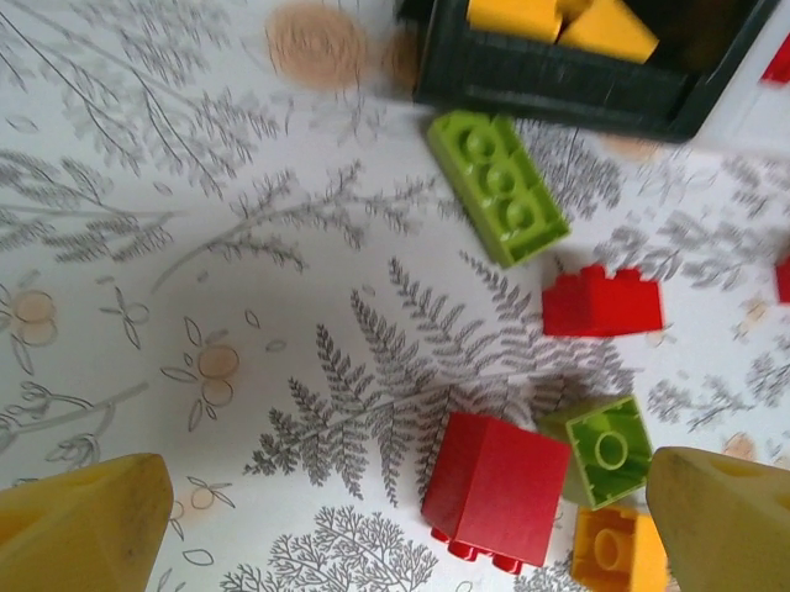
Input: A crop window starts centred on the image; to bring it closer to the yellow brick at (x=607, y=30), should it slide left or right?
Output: Right
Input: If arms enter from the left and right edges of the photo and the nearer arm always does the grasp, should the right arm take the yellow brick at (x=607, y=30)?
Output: Yes
